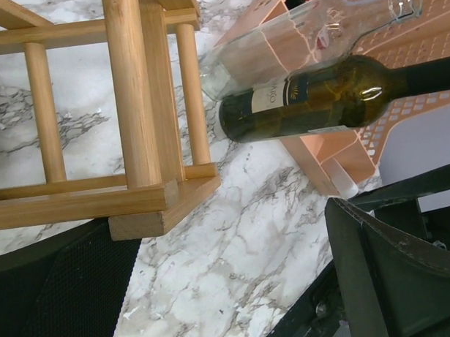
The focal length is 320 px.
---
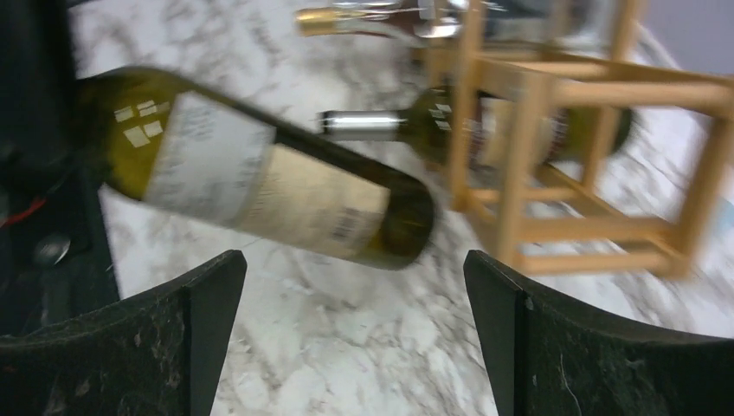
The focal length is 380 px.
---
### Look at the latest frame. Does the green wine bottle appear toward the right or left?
Left.

